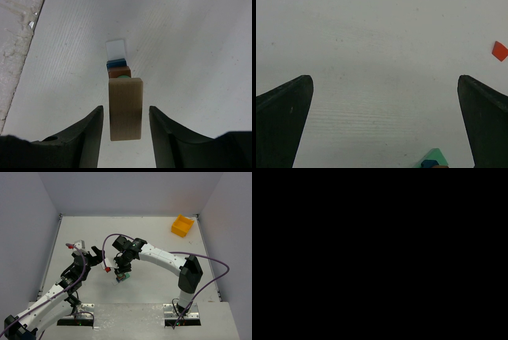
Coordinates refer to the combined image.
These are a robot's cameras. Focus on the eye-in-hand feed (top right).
> How close are the fingertips to the loose red block at (500, 51), distance-wise in cm?
The distance separating the loose red block at (500, 51) from the fingertips is 43.1 cm.
